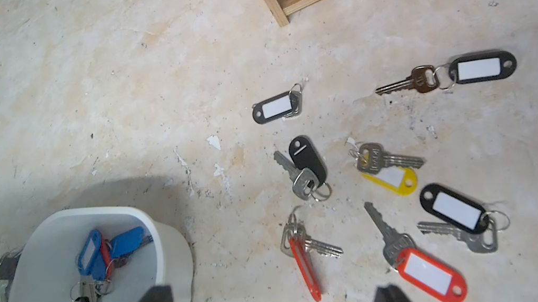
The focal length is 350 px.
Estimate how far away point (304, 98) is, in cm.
34.8
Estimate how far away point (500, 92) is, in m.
0.285
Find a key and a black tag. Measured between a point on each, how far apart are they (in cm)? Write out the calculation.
Key: at (423, 81), depth ≈ 30.9 cm
Black tag: at (304, 154), depth ≈ 32.6 cm
Gap across the image ≈ 11.8 cm
Depth gap = 32.6 - 30.9 = 1.7 cm
Distance = √(gap across the image² + depth gap²) = √(11.8² + 1.7²) = 11.9 cm
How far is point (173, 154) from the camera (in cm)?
38.5
